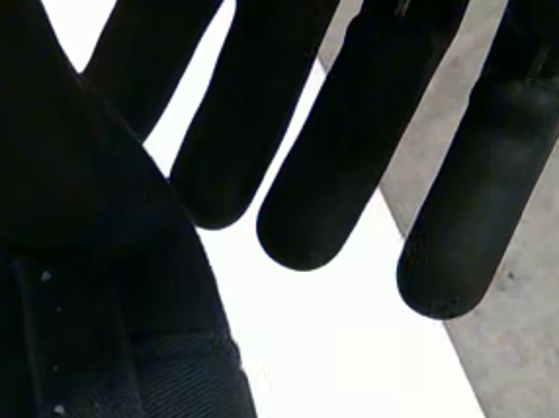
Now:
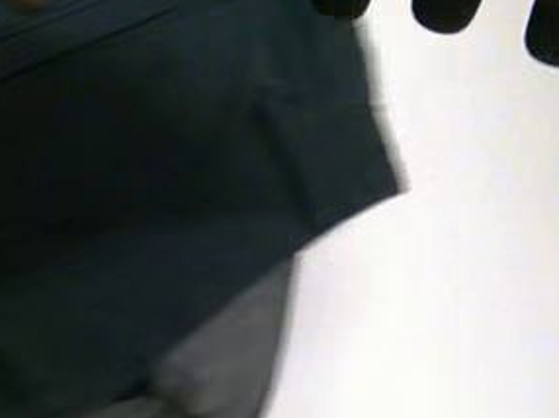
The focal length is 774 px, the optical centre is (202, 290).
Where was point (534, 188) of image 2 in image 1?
[356, 312]
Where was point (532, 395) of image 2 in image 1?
out of view
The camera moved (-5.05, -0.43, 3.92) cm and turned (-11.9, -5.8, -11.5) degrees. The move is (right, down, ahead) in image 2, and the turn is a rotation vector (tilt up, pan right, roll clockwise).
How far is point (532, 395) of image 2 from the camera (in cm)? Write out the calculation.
Match in image 1: out of view, so can't triangulate
Depth ≈ 52.0 cm
